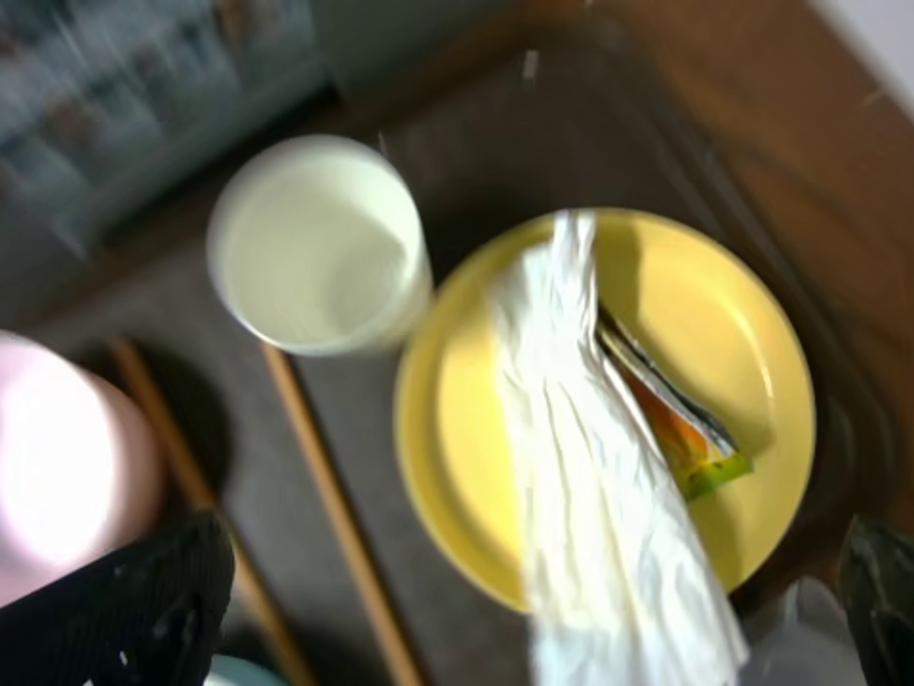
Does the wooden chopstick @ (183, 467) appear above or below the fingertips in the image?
In the image, the wooden chopstick @ (183, 467) is above the fingertips.
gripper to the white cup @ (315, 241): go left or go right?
Left, as far as I can tell.
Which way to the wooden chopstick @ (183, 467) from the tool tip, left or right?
For the wooden chopstick @ (183, 467), it's left.
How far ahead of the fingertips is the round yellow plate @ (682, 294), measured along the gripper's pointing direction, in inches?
Estimated 8.7 inches.
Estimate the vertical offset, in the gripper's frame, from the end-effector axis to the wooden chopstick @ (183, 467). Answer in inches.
For the arm to point straight at the wooden chopstick @ (183, 467), its up/down shift in gripper coordinates is 4.5 inches down.
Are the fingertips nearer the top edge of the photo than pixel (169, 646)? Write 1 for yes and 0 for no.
1.
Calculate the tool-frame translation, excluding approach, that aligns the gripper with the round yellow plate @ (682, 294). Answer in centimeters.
Move the gripper 7.6 centimeters right and 3.7 centimeters down.
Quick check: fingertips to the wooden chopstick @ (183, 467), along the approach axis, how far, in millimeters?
I'd say 179 millimeters.
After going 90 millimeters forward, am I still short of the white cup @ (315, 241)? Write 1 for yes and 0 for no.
1
